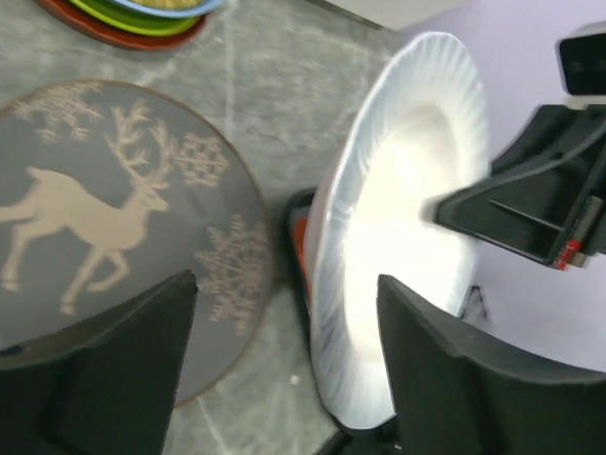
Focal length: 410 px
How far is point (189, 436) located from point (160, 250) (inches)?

From point (189, 436) to point (160, 250) it is 5.3in.

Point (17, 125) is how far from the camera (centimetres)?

Relative to the camera, point (17, 125) sits at a depth of 21.9cm.

